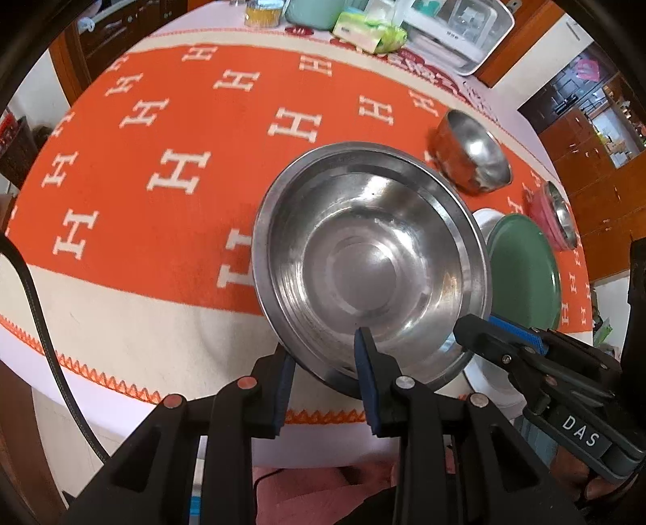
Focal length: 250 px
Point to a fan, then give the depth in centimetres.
This image doesn't seem to have a fan in it.
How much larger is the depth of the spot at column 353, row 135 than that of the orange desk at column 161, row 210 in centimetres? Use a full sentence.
From the camera, the spot at column 353, row 135 is more distant than the orange desk at column 161, row 210 by 7.0 centimeters.
